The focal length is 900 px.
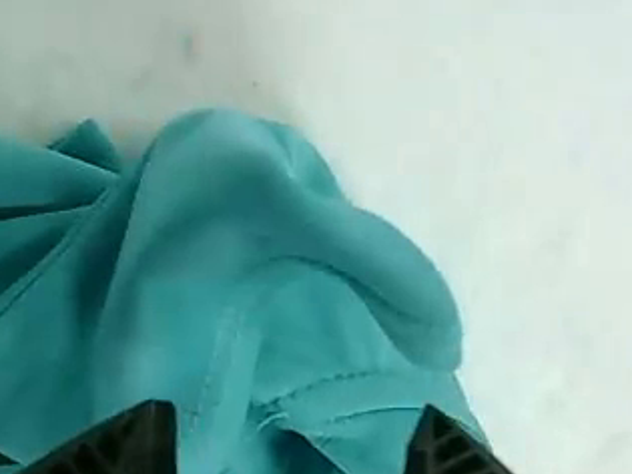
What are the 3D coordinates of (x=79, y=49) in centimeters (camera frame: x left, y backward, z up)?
(5.4, -20.5, 4.3)

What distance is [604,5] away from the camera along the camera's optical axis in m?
0.215

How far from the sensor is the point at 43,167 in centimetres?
17.5

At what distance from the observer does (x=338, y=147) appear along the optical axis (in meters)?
0.211

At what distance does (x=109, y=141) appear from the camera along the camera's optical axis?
0.665ft

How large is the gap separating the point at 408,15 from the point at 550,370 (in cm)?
8.8

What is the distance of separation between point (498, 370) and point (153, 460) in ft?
0.378

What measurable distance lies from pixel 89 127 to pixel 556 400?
12.5cm

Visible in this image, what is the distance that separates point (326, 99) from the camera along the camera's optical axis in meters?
0.210

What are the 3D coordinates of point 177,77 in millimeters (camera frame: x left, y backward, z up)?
(32, -207, 36)

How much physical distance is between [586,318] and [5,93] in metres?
0.143

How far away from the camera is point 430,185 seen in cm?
21.3

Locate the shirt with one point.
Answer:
[265, 306]

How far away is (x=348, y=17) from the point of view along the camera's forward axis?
210mm

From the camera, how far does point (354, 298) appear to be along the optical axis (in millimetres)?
169
